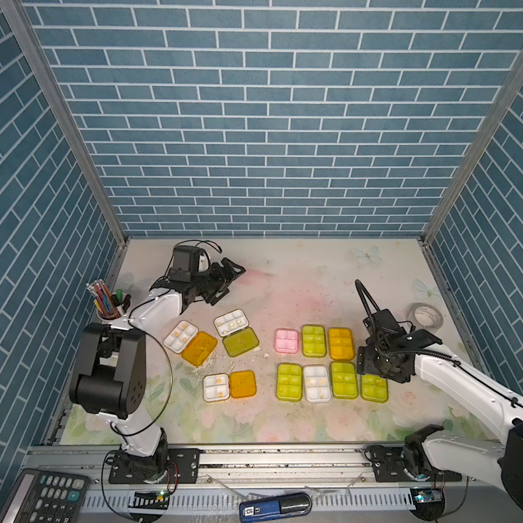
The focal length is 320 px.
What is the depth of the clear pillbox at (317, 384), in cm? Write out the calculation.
True span ≈ 10.5 cm
Edges: (317, 365), (317, 404)
Apparent span = 404 − 365 = 39 px
Depth = focal length × true span ÷ apparent span = 320 × 10.5 ÷ 39 = 86.2 cm
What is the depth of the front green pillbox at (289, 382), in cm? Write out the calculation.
True span ≈ 10.4 cm
Edges: (289, 362), (289, 402)
Apparent span = 402 − 362 = 40 px
Depth = focal length × true span ÷ apparent span = 320 × 10.4 ÷ 40 = 83.2 cm
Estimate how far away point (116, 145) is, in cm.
97.9
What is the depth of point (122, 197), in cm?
112.3
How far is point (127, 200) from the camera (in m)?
1.135
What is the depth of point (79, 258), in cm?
99.2
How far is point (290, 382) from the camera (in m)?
0.872
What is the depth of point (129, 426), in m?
0.538
